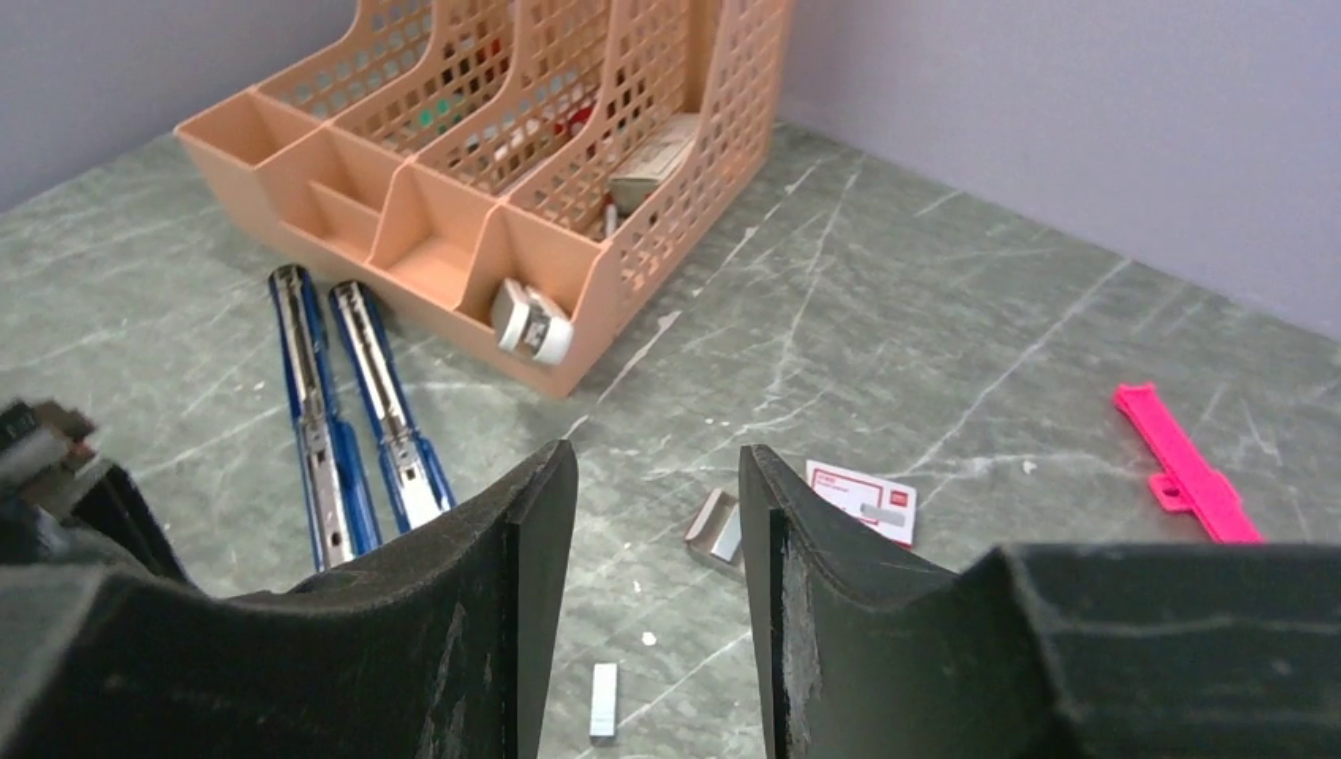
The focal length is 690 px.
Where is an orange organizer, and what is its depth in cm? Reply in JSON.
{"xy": [411, 162], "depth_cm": 46.3}
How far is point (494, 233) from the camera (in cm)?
44.8
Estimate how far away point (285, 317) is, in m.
0.45
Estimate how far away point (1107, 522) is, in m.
0.42
